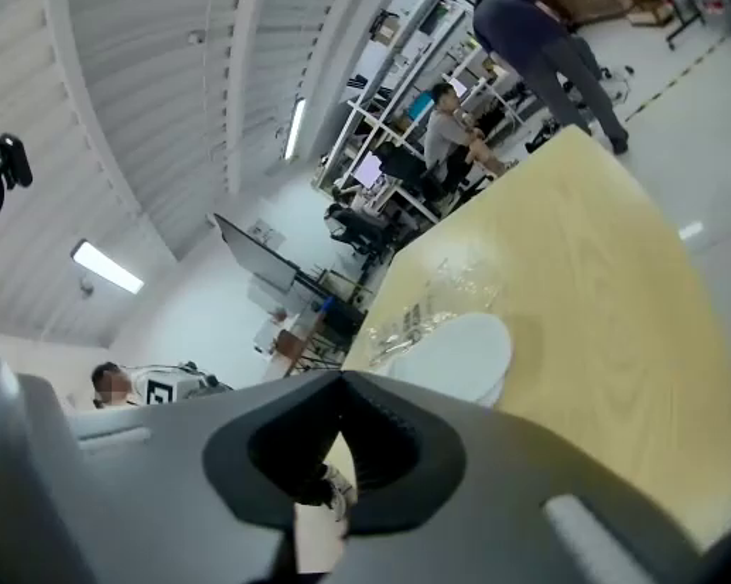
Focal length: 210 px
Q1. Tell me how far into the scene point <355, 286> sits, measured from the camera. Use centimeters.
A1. 343.4 centimeters

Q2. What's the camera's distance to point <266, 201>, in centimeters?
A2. 337.3 centimeters

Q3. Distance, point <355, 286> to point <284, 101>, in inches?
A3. 127.5 inches

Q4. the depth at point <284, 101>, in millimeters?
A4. 2422 millimeters

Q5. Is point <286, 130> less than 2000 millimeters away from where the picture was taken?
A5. no

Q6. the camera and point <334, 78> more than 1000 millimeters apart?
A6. yes

